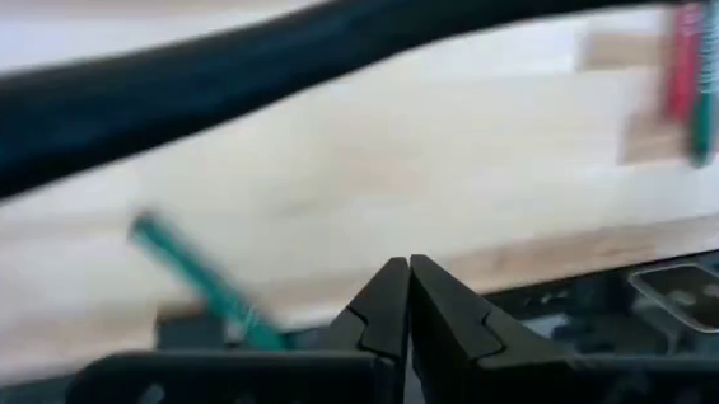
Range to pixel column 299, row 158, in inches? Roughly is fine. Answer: 6 in
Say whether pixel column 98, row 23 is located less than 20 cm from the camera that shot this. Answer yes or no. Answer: Yes
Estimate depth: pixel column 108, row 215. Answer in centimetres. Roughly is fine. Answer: 15 cm
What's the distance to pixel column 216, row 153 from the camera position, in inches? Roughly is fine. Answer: 6 in
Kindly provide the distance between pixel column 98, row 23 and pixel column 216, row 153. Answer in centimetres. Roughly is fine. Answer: 5 cm
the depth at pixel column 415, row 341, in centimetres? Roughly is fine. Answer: 9 cm
